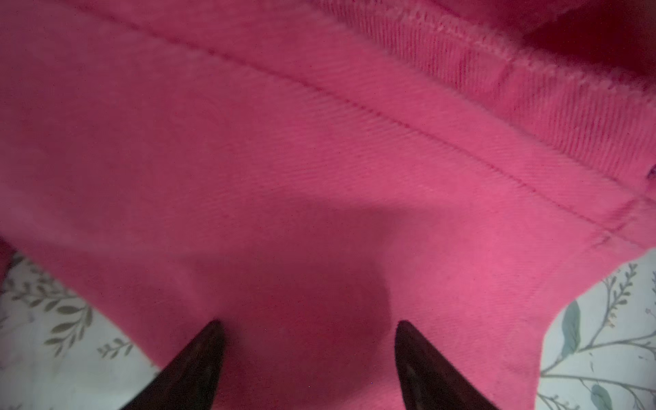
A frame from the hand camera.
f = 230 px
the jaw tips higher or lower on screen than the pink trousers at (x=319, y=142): lower
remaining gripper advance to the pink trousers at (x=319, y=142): 0.8 inches
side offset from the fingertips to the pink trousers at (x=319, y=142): right 0.1 inches
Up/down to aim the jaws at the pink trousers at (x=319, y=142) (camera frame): up
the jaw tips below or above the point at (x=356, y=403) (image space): above
